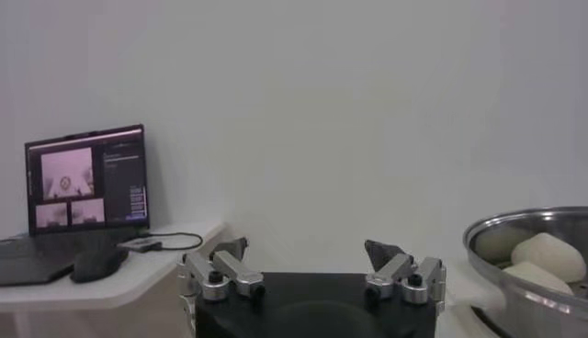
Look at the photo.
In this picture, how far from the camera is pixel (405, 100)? Approx. 64.2cm.
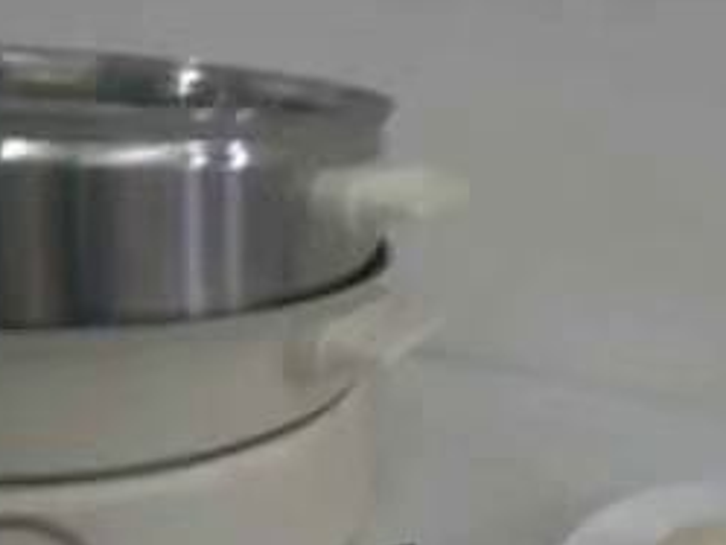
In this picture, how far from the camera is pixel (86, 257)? Approx. 33.9cm.
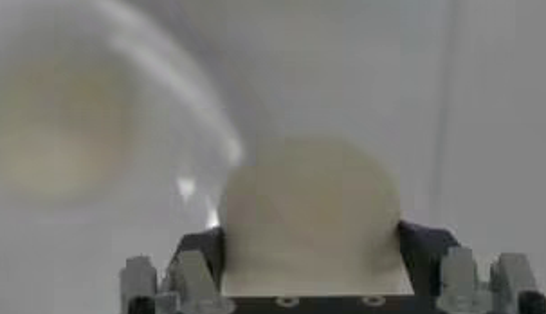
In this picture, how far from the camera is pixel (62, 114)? Approx. 36.3cm.
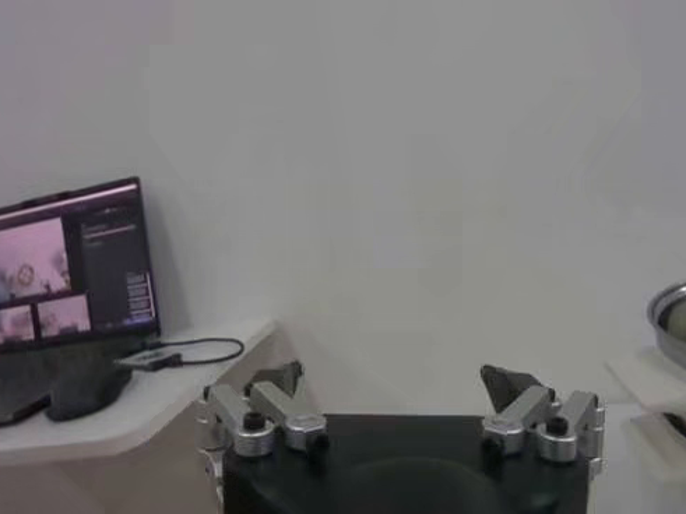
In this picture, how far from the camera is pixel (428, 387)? Approx. 69.3cm.
